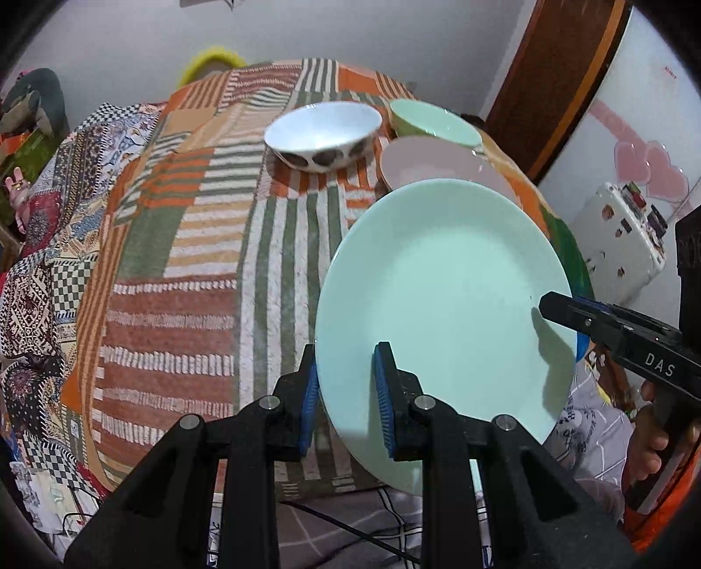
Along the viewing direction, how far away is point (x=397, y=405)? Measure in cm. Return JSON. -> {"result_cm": 7.8}
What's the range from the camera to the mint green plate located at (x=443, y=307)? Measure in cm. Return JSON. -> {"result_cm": 14.2}
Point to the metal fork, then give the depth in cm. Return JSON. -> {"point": null, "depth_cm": null}
